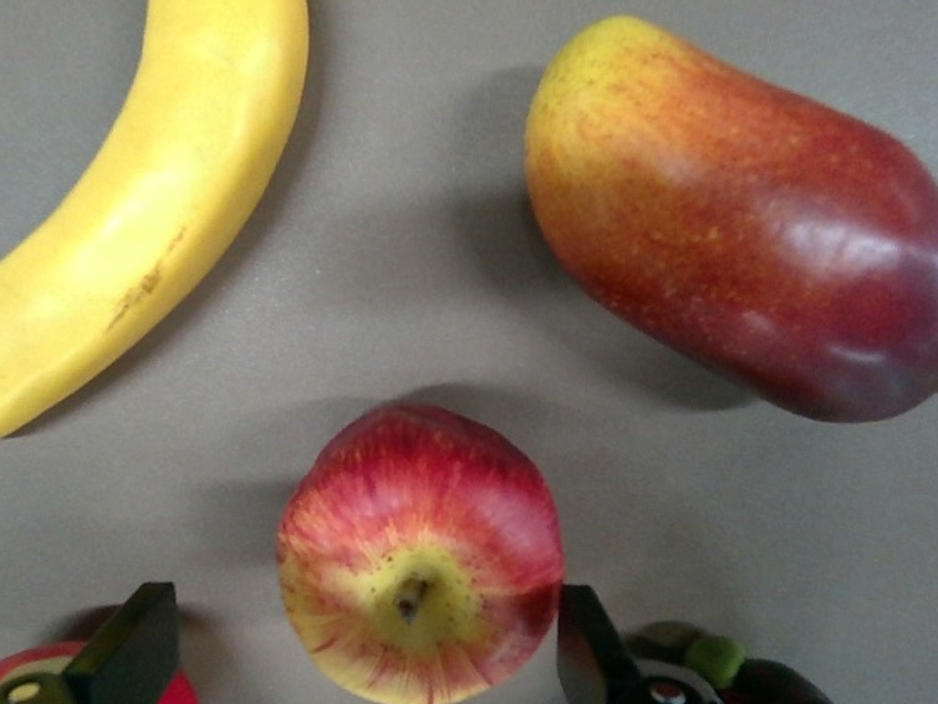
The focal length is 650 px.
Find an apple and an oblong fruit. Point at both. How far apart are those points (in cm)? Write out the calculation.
Apple: pixel (420, 550), depth ~ 13.9 cm
Oblong fruit: pixel (738, 219), depth ~ 13.4 cm
Offset across the image ~ 9.6 cm
Depth offset = 13.9 - 13.4 = 0.5 cm
Total distance = sqrt(offset across the image**2 + depth offset**2) = sqrt(9.6**2 + 0.5**2) = 9.6 cm
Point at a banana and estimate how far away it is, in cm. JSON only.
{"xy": [121, 251], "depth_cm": 15.6}
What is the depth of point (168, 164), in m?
0.15
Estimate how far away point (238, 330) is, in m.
0.20
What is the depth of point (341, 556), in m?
0.14
